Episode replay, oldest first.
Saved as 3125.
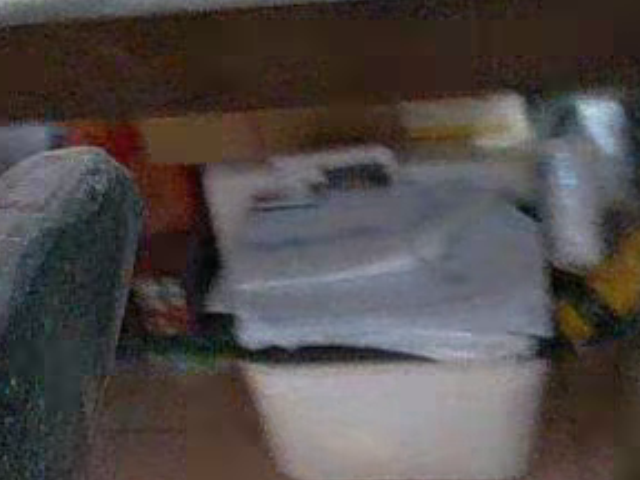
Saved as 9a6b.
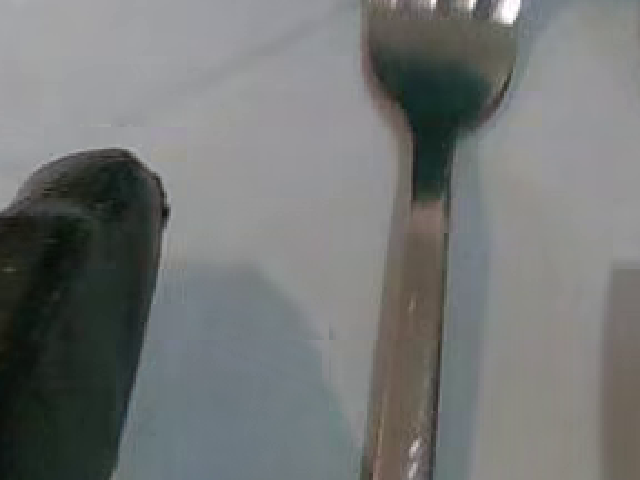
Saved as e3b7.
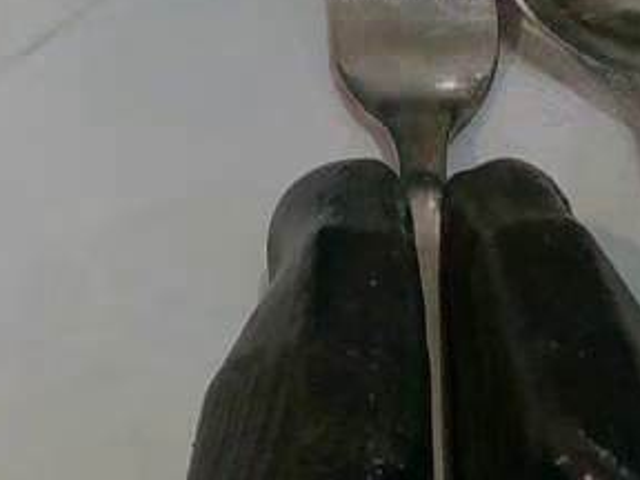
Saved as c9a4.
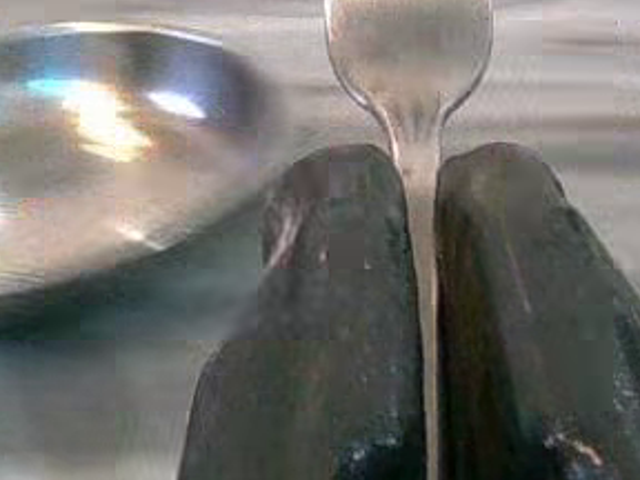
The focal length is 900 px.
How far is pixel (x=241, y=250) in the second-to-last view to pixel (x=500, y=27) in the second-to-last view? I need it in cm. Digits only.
4.9

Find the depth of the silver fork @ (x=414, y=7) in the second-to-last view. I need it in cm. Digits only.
12.3

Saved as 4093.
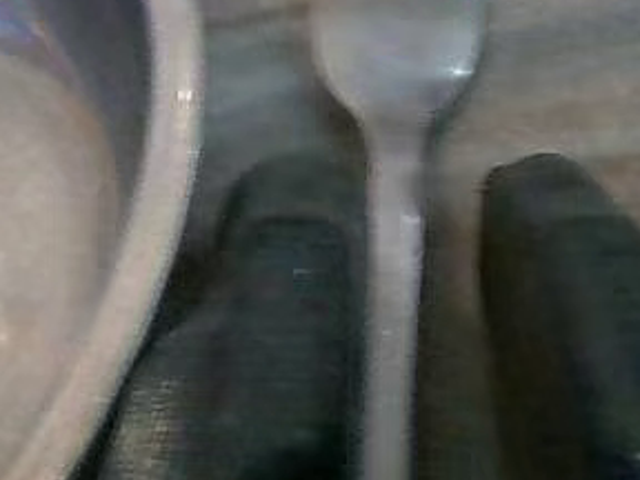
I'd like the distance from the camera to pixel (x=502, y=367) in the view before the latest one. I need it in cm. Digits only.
6.5

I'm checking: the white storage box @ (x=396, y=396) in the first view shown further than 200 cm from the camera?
no

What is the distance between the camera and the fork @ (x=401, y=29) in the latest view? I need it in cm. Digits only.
11.6

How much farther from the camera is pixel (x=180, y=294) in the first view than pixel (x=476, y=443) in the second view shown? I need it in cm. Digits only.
108.6

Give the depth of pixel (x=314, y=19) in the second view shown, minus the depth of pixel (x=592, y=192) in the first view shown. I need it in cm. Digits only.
-83.9

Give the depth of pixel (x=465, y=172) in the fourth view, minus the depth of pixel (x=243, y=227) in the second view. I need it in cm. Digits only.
-3.2

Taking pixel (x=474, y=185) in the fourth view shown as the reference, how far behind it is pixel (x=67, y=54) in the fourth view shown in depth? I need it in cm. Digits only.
22.0

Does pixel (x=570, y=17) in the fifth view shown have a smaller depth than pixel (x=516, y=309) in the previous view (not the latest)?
no

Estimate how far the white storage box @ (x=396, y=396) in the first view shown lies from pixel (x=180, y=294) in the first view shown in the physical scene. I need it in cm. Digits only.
37.2

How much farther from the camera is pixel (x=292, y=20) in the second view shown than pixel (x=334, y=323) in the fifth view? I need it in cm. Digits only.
7.0

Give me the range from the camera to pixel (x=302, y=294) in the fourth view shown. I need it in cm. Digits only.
7.0

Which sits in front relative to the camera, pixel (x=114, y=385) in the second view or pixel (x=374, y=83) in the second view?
pixel (x=114, y=385) in the second view

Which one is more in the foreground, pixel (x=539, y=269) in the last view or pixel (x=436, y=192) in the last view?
pixel (x=539, y=269) in the last view

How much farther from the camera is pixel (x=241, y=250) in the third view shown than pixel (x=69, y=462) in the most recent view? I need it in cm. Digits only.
4.2

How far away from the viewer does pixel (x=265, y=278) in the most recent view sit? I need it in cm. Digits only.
7.9

